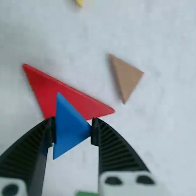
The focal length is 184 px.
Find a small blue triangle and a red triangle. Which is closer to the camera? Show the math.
Small blue triangle: pixel (65, 130), depth ≈ 12.5 cm
Red triangle: pixel (45, 91), depth ≈ 16.8 cm
Depths: 12.5 < 16.8
Answer: small blue triangle
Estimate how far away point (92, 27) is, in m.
0.154
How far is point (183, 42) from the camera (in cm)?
15.4
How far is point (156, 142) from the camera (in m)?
0.188
